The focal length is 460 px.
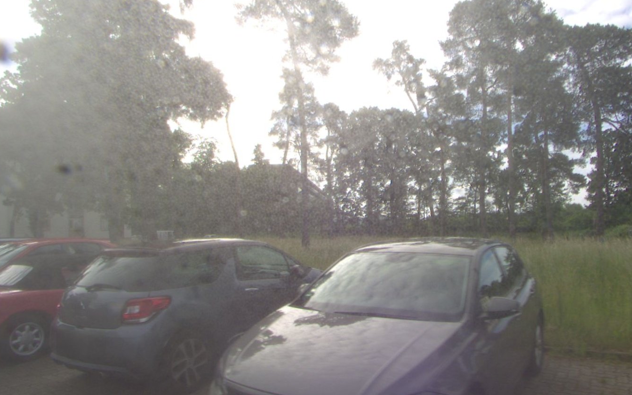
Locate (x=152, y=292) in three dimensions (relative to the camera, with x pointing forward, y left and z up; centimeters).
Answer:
(436, 152, -85)

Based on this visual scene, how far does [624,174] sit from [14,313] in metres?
43.8

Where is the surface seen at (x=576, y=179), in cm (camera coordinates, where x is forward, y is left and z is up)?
(4618, -2694, 180)

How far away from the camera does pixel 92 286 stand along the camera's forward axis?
456 centimetres

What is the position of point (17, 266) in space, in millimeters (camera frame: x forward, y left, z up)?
(6827, 4216, -958)

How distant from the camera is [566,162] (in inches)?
1838

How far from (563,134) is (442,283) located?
45722 mm

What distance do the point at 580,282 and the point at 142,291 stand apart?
8016 mm

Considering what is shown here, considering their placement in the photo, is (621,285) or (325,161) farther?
(325,161)

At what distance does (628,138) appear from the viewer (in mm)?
38680

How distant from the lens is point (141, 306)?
170 inches

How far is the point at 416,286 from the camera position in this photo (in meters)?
4.28

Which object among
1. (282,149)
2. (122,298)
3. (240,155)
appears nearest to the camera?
(122,298)

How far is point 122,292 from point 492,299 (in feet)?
10.8

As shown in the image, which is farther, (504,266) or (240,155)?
(240,155)

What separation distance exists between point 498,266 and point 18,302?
5576mm

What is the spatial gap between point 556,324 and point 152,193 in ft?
55.8

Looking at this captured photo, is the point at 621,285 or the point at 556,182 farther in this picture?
the point at 556,182

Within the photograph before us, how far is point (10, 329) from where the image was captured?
5.68 m

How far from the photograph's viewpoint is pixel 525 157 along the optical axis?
50.1 metres

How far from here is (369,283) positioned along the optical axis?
464 centimetres

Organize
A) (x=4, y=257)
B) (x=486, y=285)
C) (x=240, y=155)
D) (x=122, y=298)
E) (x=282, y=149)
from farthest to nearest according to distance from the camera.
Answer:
(x=282, y=149) > (x=240, y=155) > (x=4, y=257) > (x=122, y=298) > (x=486, y=285)

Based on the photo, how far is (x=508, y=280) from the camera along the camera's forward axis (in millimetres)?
4011
